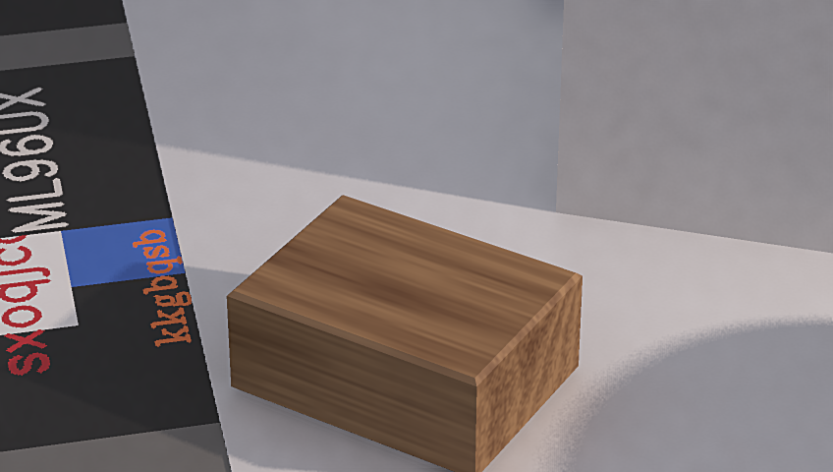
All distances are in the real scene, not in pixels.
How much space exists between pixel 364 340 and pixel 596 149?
0.097 meters

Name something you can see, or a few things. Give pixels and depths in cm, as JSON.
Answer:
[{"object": "block", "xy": [406, 333], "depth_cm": 50.7}]

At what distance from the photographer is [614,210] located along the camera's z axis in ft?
1.922

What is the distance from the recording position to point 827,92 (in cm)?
55.4

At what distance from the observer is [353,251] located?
20.94 inches

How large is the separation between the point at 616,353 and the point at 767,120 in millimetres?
64

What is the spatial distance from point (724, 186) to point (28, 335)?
15.9 cm

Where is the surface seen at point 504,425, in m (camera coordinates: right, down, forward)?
(0.018, 0.038, 0.513)

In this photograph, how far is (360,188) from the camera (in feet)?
1.965

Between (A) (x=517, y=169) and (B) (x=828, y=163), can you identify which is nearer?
(B) (x=828, y=163)

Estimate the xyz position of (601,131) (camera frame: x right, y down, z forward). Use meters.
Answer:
(0.042, -0.024, 0.575)

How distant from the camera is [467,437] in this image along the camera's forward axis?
503 mm

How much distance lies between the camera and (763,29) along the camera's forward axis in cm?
55.0

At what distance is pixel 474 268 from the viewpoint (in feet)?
1.727

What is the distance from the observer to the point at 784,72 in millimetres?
554

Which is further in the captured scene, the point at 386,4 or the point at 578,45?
the point at 386,4

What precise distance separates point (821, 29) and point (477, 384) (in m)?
0.117

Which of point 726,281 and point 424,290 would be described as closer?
point 424,290
